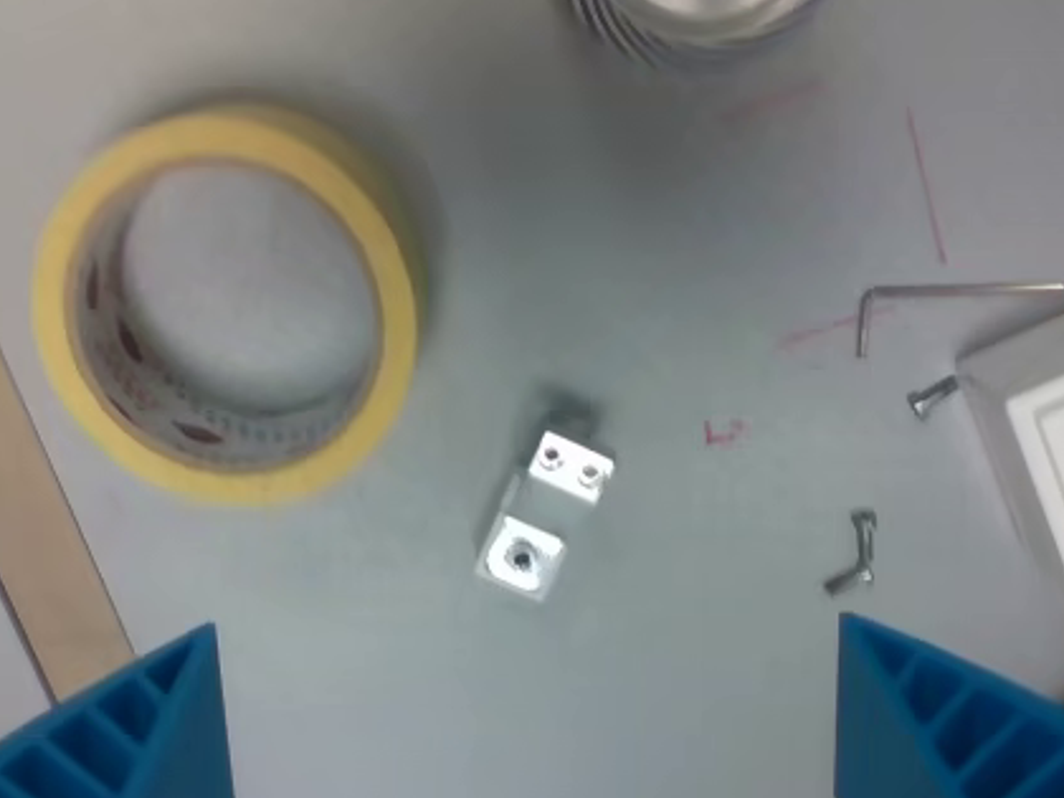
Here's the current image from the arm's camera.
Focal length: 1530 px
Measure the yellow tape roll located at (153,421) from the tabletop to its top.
about 5.3 cm
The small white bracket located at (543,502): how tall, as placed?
about 3.1 cm
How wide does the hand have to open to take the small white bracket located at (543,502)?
about 2.4 cm
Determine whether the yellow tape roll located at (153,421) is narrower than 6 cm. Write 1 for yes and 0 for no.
0
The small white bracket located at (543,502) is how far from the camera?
about 44.5 cm
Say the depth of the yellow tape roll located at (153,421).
about 42.4 cm
